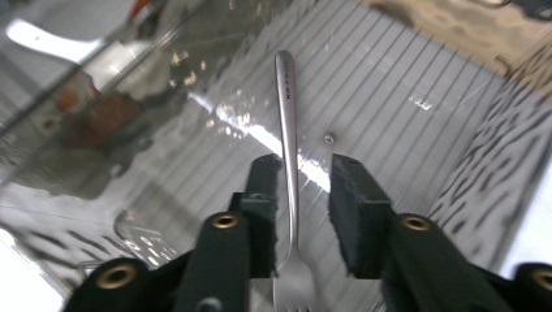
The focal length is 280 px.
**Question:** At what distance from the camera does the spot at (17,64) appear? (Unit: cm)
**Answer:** 21.2 cm from the camera.

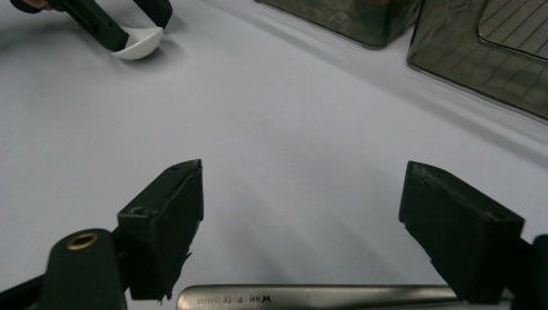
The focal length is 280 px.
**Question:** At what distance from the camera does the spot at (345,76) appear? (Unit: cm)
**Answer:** 18.8 cm from the camera.

